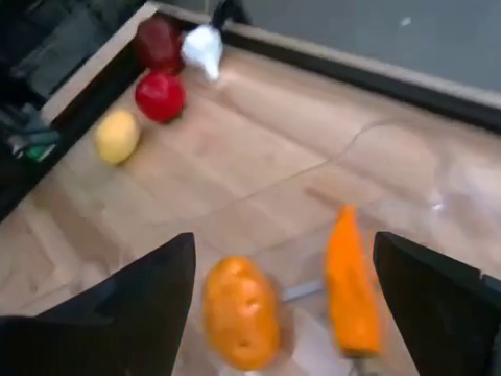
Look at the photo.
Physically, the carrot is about 114 millimetres in length.
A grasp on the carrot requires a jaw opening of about 34 millimetres.
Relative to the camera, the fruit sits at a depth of 273 millimetres.
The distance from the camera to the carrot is 268 millimetres.
